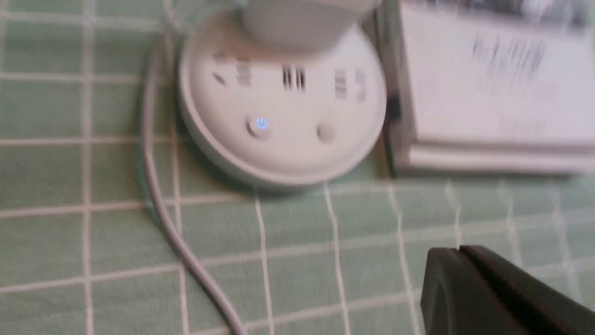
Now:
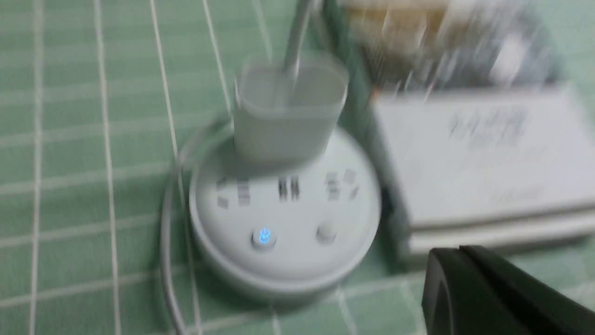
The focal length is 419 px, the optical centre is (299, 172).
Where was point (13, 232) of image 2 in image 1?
out of view
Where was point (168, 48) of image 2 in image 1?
out of view
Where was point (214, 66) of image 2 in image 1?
out of view
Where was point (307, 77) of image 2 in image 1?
out of view
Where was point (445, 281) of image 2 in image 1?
on the gripper
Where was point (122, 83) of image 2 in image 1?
out of view
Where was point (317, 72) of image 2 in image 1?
out of view
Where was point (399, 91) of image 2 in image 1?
out of view
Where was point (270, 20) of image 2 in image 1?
out of view
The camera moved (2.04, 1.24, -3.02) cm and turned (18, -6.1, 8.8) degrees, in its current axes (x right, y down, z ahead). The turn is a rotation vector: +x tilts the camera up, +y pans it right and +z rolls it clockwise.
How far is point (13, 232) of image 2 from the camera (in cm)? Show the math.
Same point in image 1: out of view, so can't triangulate
Estimated depth ≈ 28.1 cm
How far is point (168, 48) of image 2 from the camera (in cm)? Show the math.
Same point in image 1: out of view, so can't triangulate
Estimated depth ≈ 38.3 cm
